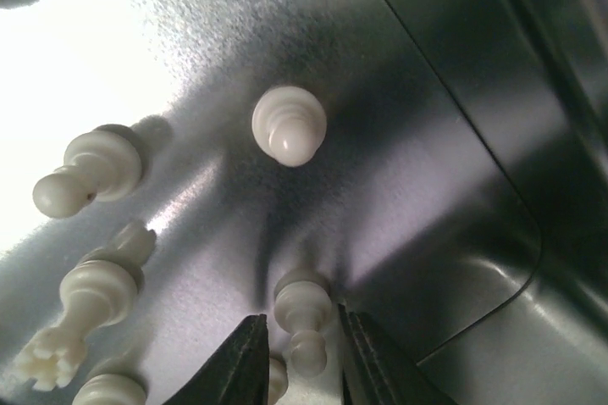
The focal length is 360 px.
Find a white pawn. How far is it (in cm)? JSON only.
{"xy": [99, 174], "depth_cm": 7.4}
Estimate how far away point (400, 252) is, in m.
0.10
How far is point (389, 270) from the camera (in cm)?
10.1
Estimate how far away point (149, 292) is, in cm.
9.8
